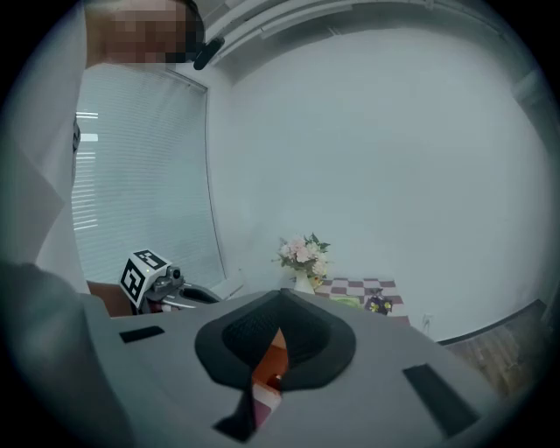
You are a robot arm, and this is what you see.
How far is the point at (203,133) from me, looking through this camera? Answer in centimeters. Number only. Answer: 77.5
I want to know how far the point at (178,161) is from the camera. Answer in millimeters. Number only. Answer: 660
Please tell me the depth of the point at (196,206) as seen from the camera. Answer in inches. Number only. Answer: 30.3
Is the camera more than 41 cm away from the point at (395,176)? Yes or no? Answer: Yes.
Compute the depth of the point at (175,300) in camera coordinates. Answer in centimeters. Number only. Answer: 16.8
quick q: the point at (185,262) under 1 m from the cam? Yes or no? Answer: Yes.
